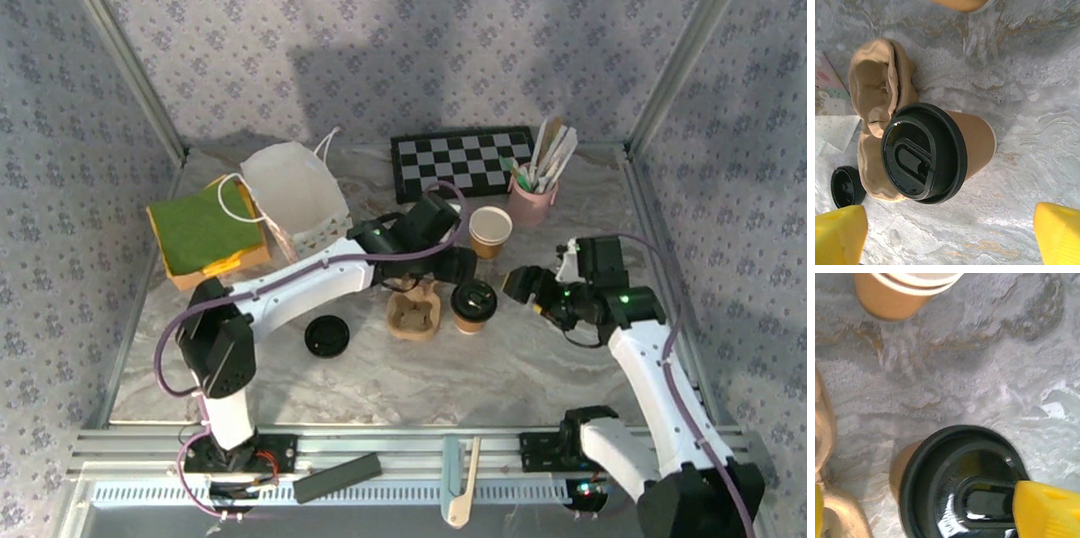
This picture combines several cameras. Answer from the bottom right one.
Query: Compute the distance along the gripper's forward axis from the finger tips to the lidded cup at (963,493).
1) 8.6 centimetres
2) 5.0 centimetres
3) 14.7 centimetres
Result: 2
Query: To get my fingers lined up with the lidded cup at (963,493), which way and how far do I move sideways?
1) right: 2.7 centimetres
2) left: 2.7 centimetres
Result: 1
